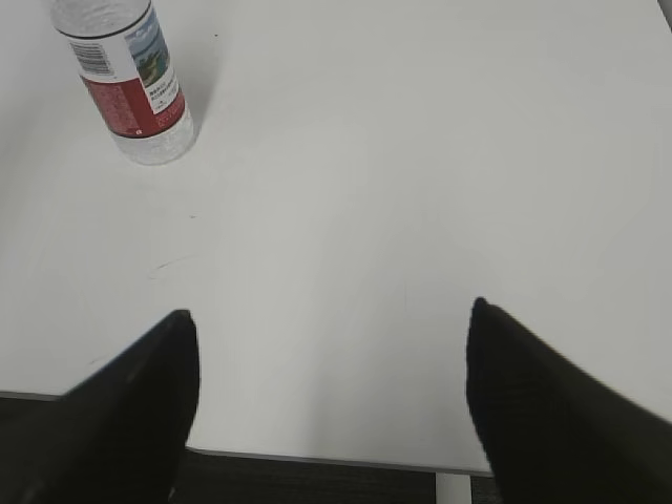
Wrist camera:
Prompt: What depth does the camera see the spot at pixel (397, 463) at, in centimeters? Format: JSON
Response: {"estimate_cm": 30.0}

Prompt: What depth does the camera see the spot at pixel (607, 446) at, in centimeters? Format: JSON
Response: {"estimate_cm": 6.7}

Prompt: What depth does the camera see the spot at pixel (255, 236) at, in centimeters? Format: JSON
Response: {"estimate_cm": 38.8}

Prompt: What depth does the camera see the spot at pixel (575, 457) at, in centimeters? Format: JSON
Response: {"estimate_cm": 7.2}

